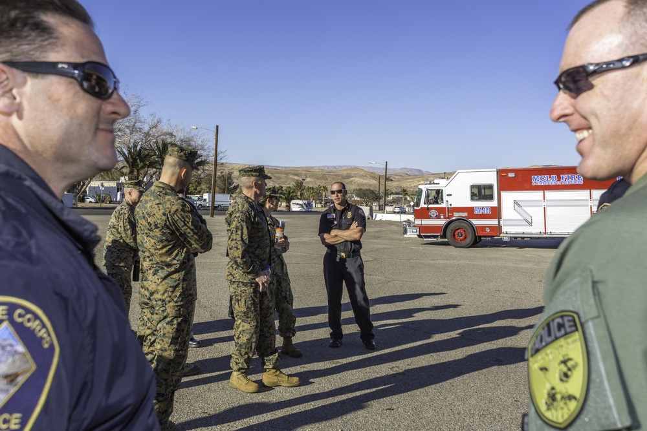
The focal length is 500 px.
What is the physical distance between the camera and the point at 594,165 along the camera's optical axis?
112cm

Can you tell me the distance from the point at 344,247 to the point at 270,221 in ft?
3.28

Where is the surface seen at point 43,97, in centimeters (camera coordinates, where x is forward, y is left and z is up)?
(108, 61, 26)

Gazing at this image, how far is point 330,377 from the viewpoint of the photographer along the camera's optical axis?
198 inches

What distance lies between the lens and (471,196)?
1864cm

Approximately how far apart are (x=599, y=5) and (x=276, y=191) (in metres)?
6.76

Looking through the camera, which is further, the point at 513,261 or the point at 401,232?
the point at 401,232

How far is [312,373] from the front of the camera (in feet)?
16.8

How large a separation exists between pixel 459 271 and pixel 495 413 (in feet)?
27.6

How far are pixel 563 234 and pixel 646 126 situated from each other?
1844cm

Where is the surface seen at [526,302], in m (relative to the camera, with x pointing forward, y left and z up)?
(8.73, -3.57, -1.53)

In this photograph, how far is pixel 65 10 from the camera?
111 cm

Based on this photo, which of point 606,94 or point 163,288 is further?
point 163,288

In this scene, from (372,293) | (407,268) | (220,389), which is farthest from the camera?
(407,268)

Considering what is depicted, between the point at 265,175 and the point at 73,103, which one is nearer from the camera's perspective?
the point at 73,103

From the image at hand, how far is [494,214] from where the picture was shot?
18.4 meters

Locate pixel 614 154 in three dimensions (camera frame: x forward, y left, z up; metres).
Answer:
(1.10, -0.64, 0.13)

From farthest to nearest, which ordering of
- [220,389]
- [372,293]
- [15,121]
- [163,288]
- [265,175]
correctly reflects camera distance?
[372,293] → [265,175] → [220,389] → [163,288] → [15,121]

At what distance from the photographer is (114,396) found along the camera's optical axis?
3.23 ft

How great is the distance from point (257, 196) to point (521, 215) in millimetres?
15307

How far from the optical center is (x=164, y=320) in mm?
3641

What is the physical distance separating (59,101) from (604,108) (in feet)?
3.94

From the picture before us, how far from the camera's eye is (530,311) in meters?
8.07
